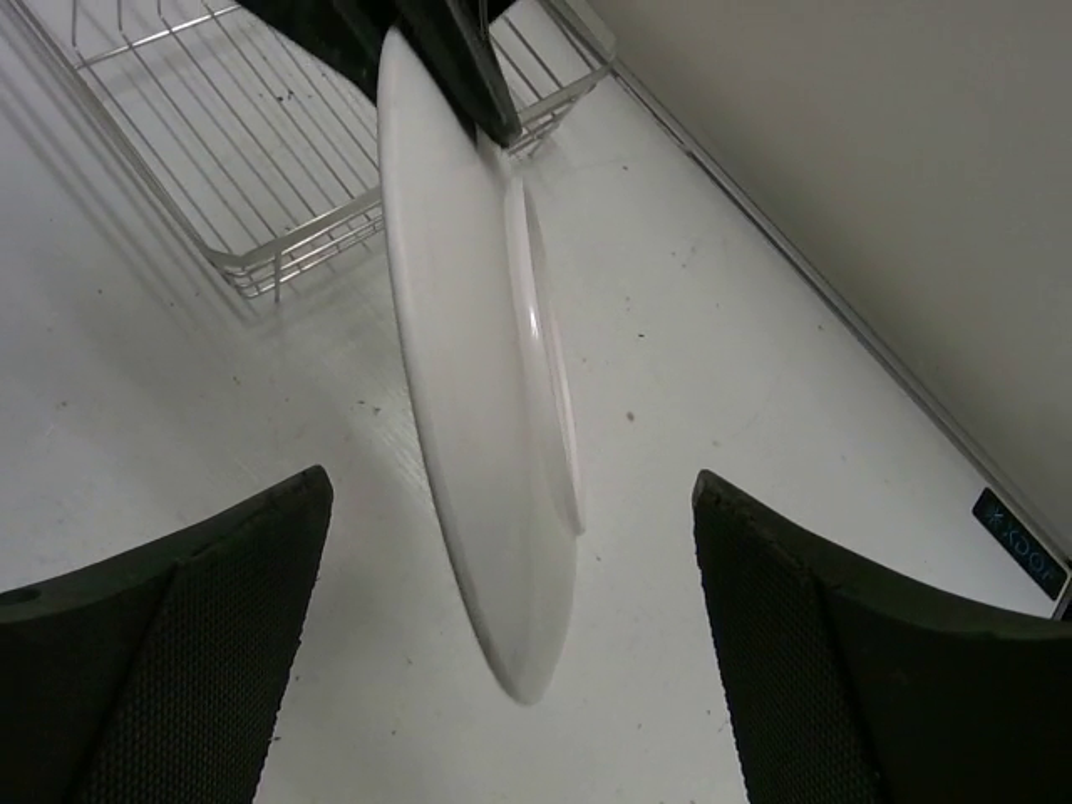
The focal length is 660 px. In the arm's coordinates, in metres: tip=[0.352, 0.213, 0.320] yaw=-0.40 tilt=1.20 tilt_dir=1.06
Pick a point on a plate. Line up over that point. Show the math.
Plate: at (489, 392)
Spot straight below the gripper: (508, 485)
Gap right in the image ~ -0.012 m
Gap up in the image ~ 0.010 m
Image right, in the arm's axes = (cos(yaw), sin(yaw)) = (cos(-0.40), sin(-0.40)) = (0.921, -0.389)
Image up, in the arm's axes = (-sin(yaw), cos(yaw)) = (0.389, 0.921)
Move = gap right * image right + gap up * image up = -0.012 * (0.921, -0.389) + 0.010 * (0.389, 0.921) = (-0.007, 0.014) m
New position = tip + move = (0.352, 0.213) + (-0.007, 0.014) = (0.345, 0.227) m
Distance to move = sqrt((-0.007)**2 + 0.014**2) = 0.016 m
Lined up to begin with (within 0.02 m)? 0.016 < 0.02, so yes
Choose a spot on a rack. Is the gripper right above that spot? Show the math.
Rack: at (247, 138)
Spot straight below the gripper: (508, 485)
Gap right in the image ~ -0.131 m
Gap up in the image ~ 0.297 m
Image right, in the arm's axes = (cos(yaw), sin(yaw)) = (cos(-0.40), sin(-0.40)) = (0.921, -0.389)
Image up, in the arm's axes = (-sin(yaw), cos(yaw)) = (0.389, 0.921)
Move = gap right * image right + gap up * image up = -0.131 * (0.921, -0.389) + 0.297 * (0.389, 0.921) = (-0.005, 0.324) m
New position = tip + move = (0.352, 0.213) + (-0.005, 0.324) = (0.347, 0.537) m
Distance to move = sqrt((-0.005)**2 + 0.324**2) = 0.324 m
Lined up (within 0.02 m)? 0.324 >= 0.02, so no
